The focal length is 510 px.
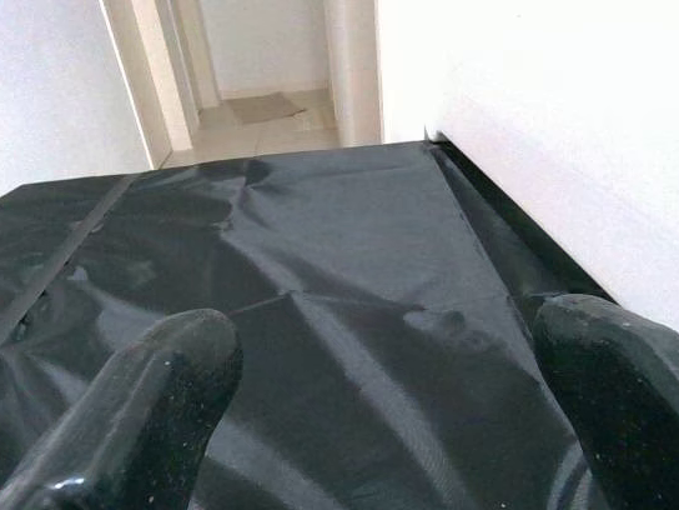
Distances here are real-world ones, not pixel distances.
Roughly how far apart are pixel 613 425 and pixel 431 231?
0.307m

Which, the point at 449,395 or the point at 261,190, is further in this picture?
the point at 261,190

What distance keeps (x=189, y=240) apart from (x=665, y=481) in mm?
370

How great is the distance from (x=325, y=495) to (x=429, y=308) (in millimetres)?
133

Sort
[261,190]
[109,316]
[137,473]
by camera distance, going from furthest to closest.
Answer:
[261,190]
[109,316]
[137,473]

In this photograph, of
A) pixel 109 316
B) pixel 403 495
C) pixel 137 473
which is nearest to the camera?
pixel 137 473

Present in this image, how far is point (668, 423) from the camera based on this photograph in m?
0.064

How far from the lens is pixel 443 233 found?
1.232 feet

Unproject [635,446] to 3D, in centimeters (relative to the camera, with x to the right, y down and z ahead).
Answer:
(4.3, 2.8, 7.1)

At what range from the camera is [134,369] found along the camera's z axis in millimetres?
71

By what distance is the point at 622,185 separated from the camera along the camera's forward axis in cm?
28.1

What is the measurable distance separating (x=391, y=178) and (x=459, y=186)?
0.065 metres

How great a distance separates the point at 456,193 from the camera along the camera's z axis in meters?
0.437

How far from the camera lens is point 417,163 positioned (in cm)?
50.4

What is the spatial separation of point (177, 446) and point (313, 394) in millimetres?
174

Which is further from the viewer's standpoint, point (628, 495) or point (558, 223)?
point (558, 223)

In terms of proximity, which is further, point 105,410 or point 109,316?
point 109,316

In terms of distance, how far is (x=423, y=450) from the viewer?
209 mm

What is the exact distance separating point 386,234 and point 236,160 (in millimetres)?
237

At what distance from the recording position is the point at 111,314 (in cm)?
31.7

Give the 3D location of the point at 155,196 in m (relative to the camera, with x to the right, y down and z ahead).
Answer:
(-0.173, -0.054, 0.480)

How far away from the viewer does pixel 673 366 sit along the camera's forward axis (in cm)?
6.7

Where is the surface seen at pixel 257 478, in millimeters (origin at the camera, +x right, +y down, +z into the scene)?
(-33, 90, 202)
